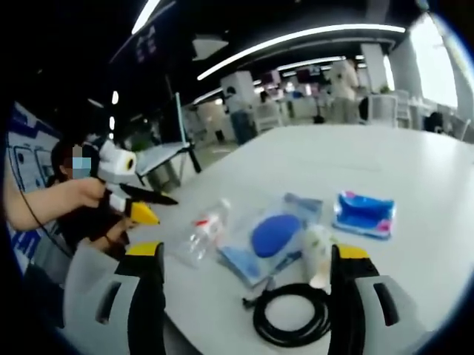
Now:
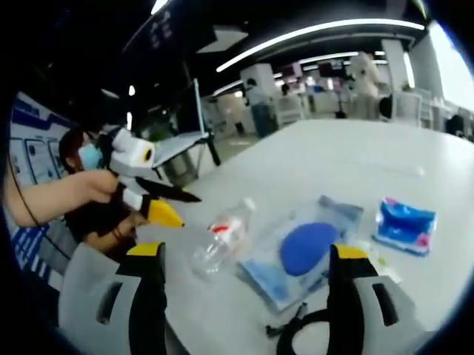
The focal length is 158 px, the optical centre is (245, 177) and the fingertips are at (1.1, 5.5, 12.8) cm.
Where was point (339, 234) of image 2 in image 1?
[301, 224]
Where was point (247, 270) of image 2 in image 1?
[225, 255]
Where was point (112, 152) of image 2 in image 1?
[99, 162]
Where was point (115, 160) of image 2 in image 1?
[102, 169]
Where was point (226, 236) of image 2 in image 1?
[207, 229]
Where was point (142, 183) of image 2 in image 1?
[126, 188]
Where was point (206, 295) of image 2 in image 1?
[192, 278]
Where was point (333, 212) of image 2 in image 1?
[296, 206]
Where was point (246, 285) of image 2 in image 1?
[225, 267]
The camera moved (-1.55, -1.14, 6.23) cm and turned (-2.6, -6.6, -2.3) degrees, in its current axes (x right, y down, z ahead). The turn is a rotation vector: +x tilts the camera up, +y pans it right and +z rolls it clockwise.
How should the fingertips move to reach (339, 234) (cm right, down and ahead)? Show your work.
In image 1: (301, 224)
Lens distortion: too large to triangulate
Depth by eye ≈ 21.3 cm
Right of the camera ≈ 15.5 cm
Down from the camera ≈ 9.5 cm
From the fingertips = (right, down, depth) - fingertips = (15.5, 9.5, 21.3) - (1.1, 5.5, 12.8) = (14.4, 4.0, 8.5) cm
Between the fingers? no
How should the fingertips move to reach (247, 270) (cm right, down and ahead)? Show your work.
In image 1: (225, 255)
Lens distortion: too large to triangulate
Depth by eye ≈ 20.0 cm
Right of the camera ≈ 0.4 cm
Down from the camera ≈ 13.6 cm
From the fingertips = (right, down, depth) - fingertips = (0.4, 13.6, 20.0) - (1.1, 5.5, 12.8) = (-0.7, 8.1, 7.2) cm
Between the fingers? no
